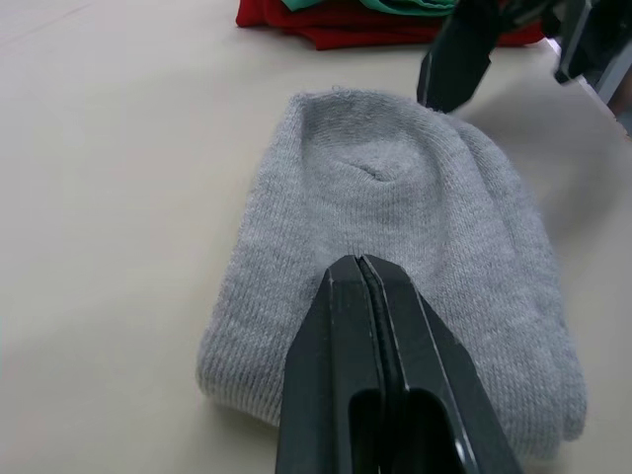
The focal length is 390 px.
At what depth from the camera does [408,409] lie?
5.7 cm

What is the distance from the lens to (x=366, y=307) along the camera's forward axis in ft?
0.224

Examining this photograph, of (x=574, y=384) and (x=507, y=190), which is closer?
(x=574, y=384)

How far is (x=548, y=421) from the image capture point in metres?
0.070

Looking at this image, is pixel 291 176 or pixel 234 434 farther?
pixel 291 176

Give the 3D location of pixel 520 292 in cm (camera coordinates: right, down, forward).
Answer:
(4.6, 1.3, 8.5)

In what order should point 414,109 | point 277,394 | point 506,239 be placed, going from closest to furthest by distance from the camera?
point 277,394
point 506,239
point 414,109

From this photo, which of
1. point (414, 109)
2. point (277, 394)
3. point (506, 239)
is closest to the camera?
point (277, 394)

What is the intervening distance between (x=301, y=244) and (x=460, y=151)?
2.58 inches

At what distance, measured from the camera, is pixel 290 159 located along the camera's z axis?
5.00 inches

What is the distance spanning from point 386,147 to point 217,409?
98 mm

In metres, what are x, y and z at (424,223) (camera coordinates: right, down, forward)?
(0.032, -0.004, 0.112)

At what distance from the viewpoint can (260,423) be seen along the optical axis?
0.083m

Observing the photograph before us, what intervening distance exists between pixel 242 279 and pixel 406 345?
4.3 cm

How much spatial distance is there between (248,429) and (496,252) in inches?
2.78

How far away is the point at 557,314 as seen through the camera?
9.0 cm

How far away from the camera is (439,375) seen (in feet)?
0.188

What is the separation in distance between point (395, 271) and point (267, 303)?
0.094 feet

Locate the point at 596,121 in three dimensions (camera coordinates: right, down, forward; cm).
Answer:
(15.8, -6.4, 21.3)

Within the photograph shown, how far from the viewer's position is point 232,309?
84mm

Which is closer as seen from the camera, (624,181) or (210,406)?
(210,406)

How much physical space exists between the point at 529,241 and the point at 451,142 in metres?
0.044

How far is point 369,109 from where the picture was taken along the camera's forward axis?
0.145 meters
